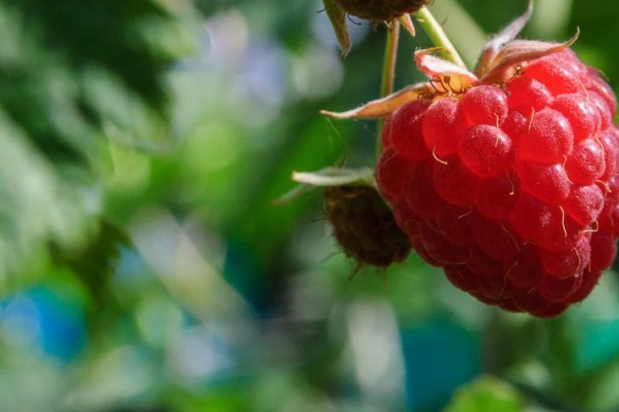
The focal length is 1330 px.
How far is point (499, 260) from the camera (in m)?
0.104
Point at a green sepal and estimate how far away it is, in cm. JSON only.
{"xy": [327, 182], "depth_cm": 10.9}
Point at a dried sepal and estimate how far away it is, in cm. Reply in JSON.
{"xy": [384, 103], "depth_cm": 10.9}
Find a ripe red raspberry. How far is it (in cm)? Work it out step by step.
Location: (509, 172)
Endpoints: (426, 52), (574, 302)
Apparent size = sqrt((574 - 426)**2 + (302 - 52)**2) = 291 px
True size ~ 2.3 cm
Distance = focal length * true size / apparent size = 1330 * 2.3 / 291 = 10.5 cm
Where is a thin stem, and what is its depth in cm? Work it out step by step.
Location: (388, 74)
Endpoints: (378, 156), (395, 20)
Apparent size = sqrt((395 - 378)**2 + (156 - 20)**2) = 137 px
True size ~ 1.1 cm
Distance = focal length * true size / apparent size = 1330 * 1.1 / 137 = 10.7 cm
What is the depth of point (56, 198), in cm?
12.6
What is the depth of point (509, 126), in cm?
10.4
